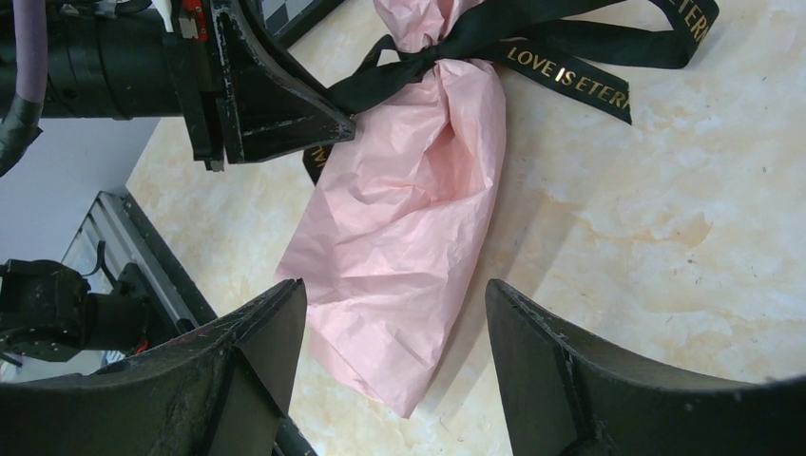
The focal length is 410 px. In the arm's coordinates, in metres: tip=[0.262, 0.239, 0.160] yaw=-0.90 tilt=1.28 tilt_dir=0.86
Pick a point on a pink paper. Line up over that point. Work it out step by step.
Pink paper: pixel (381, 254)
Spot straight below the gripper: (514, 330)
Gap right in the picture ≈ -0.067 m
Gap up in the picture ≈ 0.048 m
Picture right, in the arm's axes = (cos(yaw), sin(yaw)) = (cos(-0.90), sin(-0.90)) = (0.622, -0.783)
Picture up, in the arm's axes = (-sin(yaw), cos(yaw)) = (0.783, 0.622)
Move = gap right × picture right + gap up × picture up = -0.067 × (0.622, -0.783) + 0.048 × (0.783, 0.622) = (-0.004, 0.082) m
Target = tip + move = (0.262, 0.239) + (-0.004, 0.082) = (0.258, 0.321) m
Length of the move = √((-0.004)² + 0.082²) = 0.082 m
Lined up before the move (within 0.02 m)? 0.082 ≥ 0.02, so no
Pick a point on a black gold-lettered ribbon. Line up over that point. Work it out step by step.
Black gold-lettered ribbon: pixel (490, 30)
Spot straight below the gripper: (514, 330)
Gap right in the picture ≈ 0.025 m, after correcting for the viewing angle (in raw pixels, the point is left of the landing spot)
Gap up in the picture ≈ 0.174 m
Picture right, in the arm's axes = (cos(yaw), sin(yaw)) = (cos(-0.90), sin(-0.90)) = (0.622, -0.783)
Picture up, in the arm's axes = (-sin(yaw), cos(yaw)) = (0.783, 0.622)
Move = gap right × picture right + gap up × picture up = 0.025 × (0.622, -0.783) + 0.174 × (0.783, 0.622) = (0.152, 0.089) m
Target = tip + move = (0.262, 0.239) + (0.152, 0.089) = (0.414, 0.328) m
Length of the move = √(0.152² + 0.089²) = 0.176 m
Lined up before the move (within 0.02 m)? 0.176 ≥ 0.02, so no
